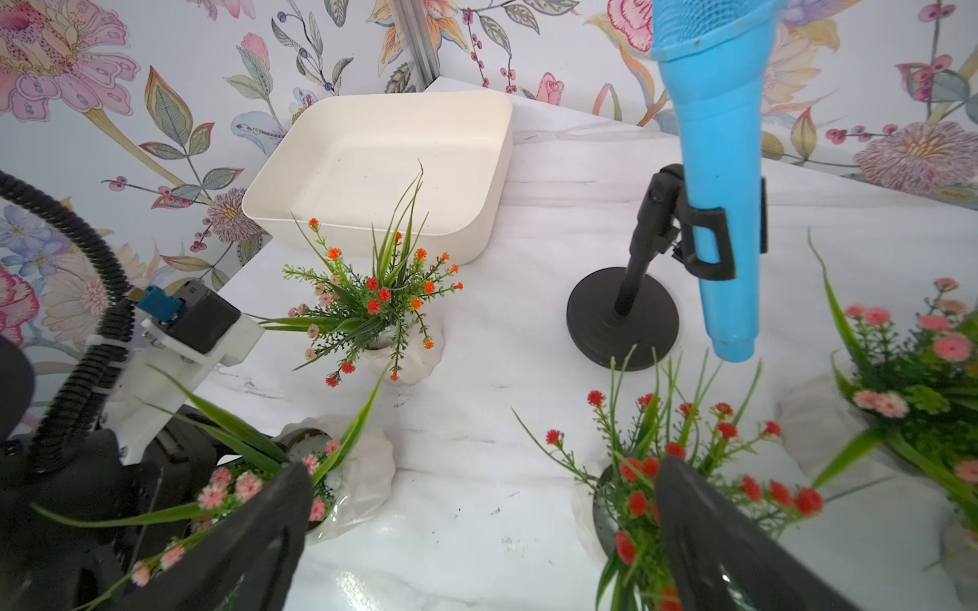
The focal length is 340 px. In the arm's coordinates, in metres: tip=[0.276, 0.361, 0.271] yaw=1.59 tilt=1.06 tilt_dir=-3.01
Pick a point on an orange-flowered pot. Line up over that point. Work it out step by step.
Orange-flowered pot: at (381, 312)
Spot straight below the gripper: (535, 523)
Offset right in the image ≈ -0.098 m
Offset up in the image ≈ 0.124 m
Image right, in the arm's axes = (cos(yaw), sin(yaw)) = (cos(1.59), sin(1.59)) = (-0.019, 1.000)
Image up, in the arm's axes = (-sin(yaw), cos(yaw)) = (-1.000, -0.019)
Move = offset right × image right + offset up × image up = -0.098 × (-0.019, 1.000) + 0.124 × (-1.000, -0.019) = (-0.122, -0.100) m
Goal = tip + move = (0.276, 0.361) + (-0.122, -0.100) = (0.154, 0.261) m
Length of the move = √((-0.122)² + (-0.100)²) = 0.158 m
Lined up to begin with (within 0.02 m)? 0.158 ≥ 0.02, so no
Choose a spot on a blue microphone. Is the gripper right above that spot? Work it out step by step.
Blue microphone: at (710, 174)
Spot straight below the gripper: (535, 523)
Offset right in the image ≈ 0.117 m
Offset up in the image ≈ 0.138 m
Image right, in the arm's axes = (cos(yaw), sin(yaw)) = (cos(1.59), sin(1.59)) = (-0.019, 1.000)
Image up, in the arm's axes = (-sin(yaw), cos(yaw)) = (-1.000, -0.019)
Move = offset right × image right + offset up × image up = 0.117 × (-0.019, 1.000) + 0.138 × (-1.000, -0.019) = (-0.140, 0.114) m
Goal = tip + move = (0.276, 0.361) + (-0.140, 0.114) = (0.136, 0.475) m
Length of the move = √((-0.140)² + 0.114²) = 0.181 m
Lined up (within 0.02 m)? 0.181 ≥ 0.02, so no
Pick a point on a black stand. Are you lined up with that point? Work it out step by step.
Black stand: at (621, 323)
Spot straight below the gripper: (535, 523)
Offset right in the image ≈ 0.105 m
Offset up in the image ≈ 0.166 m
Image right, in the arm's axes = (cos(yaw), sin(yaw)) = (cos(1.59), sin(1.59)) = (-0.019, 1.000)
Image up, in the arm's axes = (-sin(yaw), cos(yaw)) = (-1.000, -0.019)
Move = offset right × image right + offset up × image up = 0.105 × (-0.019, 1.000) + 0.166 × (-1.000, -0.019) = (-0.168, 0.102) m
Goal = tip + move = (0.276, 0.361) + (-0.168, 0.102) = (0.108, 0.463) m
Length of the move = √((-0.168)² + 0.102²) = 0.197 m
Lined up (within 0.02 m)? 0.197 ≥ 0.02, so no
